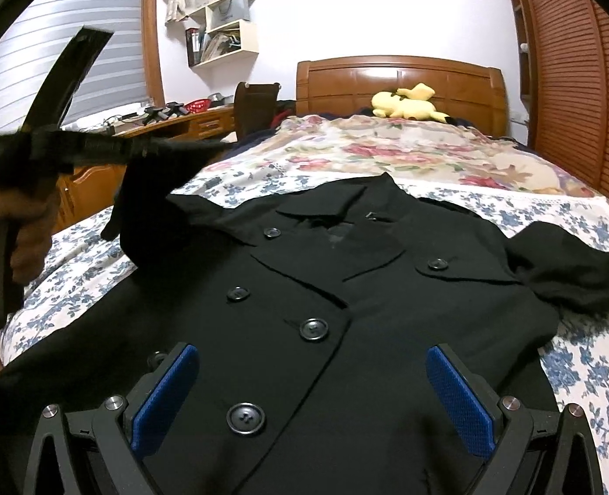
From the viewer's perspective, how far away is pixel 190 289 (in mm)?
206

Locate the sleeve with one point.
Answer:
[148, 206]

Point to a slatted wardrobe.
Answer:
(599, 92)

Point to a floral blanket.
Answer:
(402, 154)

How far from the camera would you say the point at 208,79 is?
1.917 m

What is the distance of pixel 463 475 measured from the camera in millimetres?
75

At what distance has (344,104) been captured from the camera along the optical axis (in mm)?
1683

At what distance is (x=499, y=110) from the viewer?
1.302 metres

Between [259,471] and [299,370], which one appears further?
[299,370]

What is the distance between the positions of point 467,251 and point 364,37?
1.902m

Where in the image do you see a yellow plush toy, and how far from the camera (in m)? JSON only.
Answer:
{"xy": [406, 103], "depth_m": 1.345}

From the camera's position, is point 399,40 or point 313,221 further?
point 399,40

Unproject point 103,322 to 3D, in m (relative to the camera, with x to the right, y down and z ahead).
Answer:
(-0.156, 0.055, 0.169)

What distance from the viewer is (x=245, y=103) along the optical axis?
1255mm

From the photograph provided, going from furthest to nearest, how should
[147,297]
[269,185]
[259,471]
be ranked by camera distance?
[269,185] → [147,297] → [259,471]

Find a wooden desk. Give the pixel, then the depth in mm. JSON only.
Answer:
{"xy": [174, 128], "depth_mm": 1418}

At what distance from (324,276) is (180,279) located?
12.0cm

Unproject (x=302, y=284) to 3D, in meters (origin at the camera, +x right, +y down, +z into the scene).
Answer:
(-0.002, 0.028, 0.210)

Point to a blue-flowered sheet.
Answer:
[599, 363]

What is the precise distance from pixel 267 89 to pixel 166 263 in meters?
1.465

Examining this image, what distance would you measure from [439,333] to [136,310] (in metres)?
0.216

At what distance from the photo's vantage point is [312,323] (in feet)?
0.557

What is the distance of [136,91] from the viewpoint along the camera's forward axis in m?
1.411
